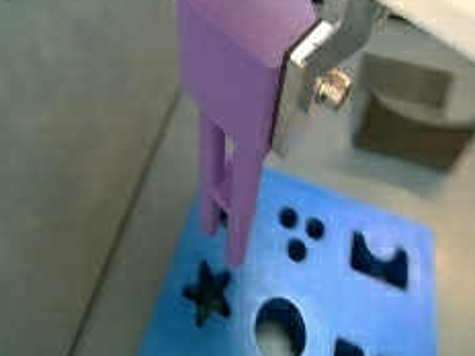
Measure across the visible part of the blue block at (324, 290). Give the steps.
True span ~ 23.7 cm
Endpoints: (162, 290), (433, 290)
Span in the image = 433 - 162 = 271 px
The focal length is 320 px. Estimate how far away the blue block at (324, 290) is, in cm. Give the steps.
Distance from the camera = focal length * true span / span in the image = 320 * 23.7 / 271 = 28.0 cm
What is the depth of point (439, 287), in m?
0.33
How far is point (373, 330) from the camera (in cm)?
26.4
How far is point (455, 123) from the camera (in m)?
0.35
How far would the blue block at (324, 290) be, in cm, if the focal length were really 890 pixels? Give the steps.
Distance from the camera = focal length * true span / span in the image = 890 * 23.7 / 271 = 77.8 cm
